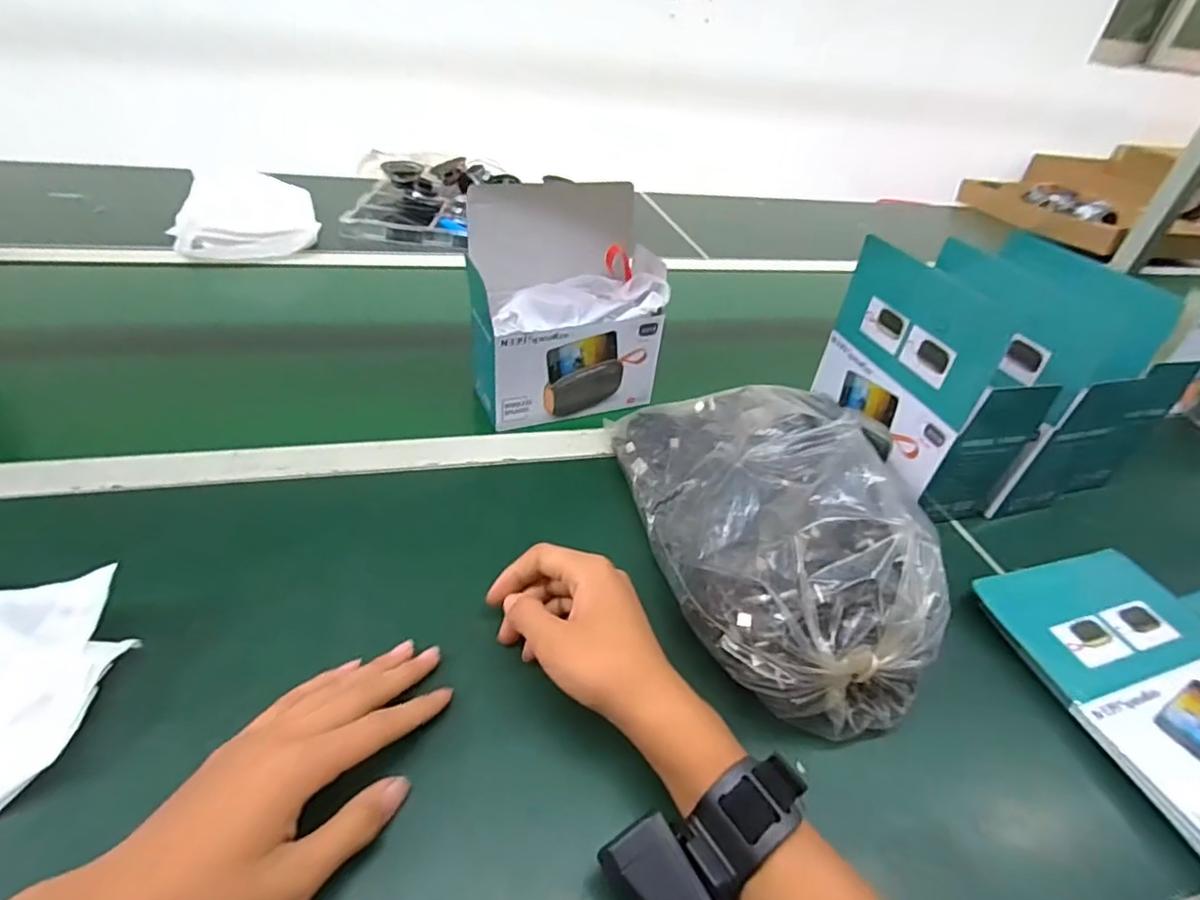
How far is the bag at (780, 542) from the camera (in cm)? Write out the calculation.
Edge pixels: (717, 392), (889, 730)
True size ≈ 27.6 cm
Size in the image = √((889 - 717)² + (730 - 392)²) = 379 px
Focal length ≈ 590 px
Distance from the camera = focal length · true size / size in the image = 590 · 27.6 / 379 = 43.0 cm
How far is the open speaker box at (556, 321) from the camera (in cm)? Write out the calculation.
Edge pixels: (560, 181), (560, 421)
True size ≈ 23.0 cm
Size in the image = 421 - 181 = 240 px
Distance from the camera = focal length · true size / size in the image = 590 · 23.0 / 240 = 56.5 cm
